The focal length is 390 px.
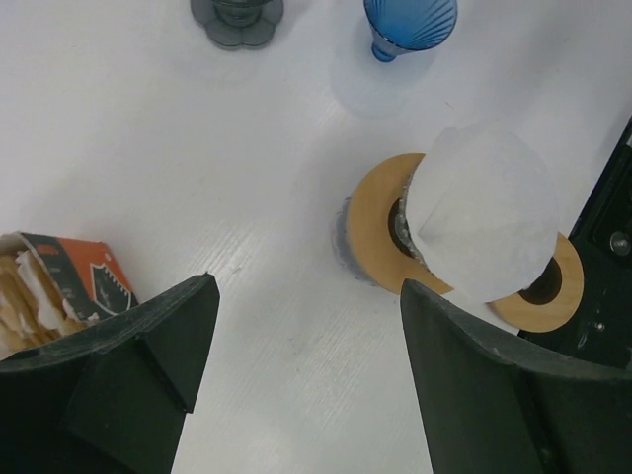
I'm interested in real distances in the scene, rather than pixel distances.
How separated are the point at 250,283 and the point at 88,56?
28.0 centimetres

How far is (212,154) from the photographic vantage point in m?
0.396

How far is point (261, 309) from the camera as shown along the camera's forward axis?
39.1 centimetres

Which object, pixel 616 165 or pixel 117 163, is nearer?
pixel 117 163

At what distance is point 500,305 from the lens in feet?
1.347

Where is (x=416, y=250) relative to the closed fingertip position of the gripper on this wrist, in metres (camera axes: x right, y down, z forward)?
(0.063, -0.010, 0.086)

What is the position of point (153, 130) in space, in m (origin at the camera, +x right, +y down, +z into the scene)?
(-0.168, -0.111, 0.388)

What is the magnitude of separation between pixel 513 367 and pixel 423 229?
16.6cm

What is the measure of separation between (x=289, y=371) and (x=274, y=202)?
173 mm

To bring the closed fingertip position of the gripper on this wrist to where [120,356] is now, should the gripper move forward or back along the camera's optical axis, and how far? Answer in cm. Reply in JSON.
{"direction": "back", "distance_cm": 7.0}

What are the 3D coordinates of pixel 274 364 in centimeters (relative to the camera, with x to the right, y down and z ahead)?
(-4.6, 12.5, 38.7)

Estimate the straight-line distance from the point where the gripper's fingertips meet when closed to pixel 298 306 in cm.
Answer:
25.4

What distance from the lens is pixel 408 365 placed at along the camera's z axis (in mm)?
412

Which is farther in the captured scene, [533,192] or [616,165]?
[616,165]

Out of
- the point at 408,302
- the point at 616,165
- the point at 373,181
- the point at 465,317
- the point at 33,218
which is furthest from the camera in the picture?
the point at 616,165

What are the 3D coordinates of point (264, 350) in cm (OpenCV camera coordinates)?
(-5.6, 11.0, 38.7)

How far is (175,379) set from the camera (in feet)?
0.352

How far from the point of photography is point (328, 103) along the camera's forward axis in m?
0.424

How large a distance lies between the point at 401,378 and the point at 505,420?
0.369 meters

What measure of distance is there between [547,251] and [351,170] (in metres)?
0.225

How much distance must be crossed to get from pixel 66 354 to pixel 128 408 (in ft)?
0.062

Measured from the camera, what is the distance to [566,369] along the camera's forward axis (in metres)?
0.064

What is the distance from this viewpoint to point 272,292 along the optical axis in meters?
0.394

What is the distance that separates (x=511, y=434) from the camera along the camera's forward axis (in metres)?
0.063

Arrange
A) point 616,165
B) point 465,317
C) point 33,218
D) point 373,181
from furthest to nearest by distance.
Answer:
point 616,165
point 33,218
point 373,181
point 465,317

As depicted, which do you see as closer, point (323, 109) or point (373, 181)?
point (373, 181)

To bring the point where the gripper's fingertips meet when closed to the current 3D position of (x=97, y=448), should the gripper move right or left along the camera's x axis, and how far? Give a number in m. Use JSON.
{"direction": "left", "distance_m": 0.038}
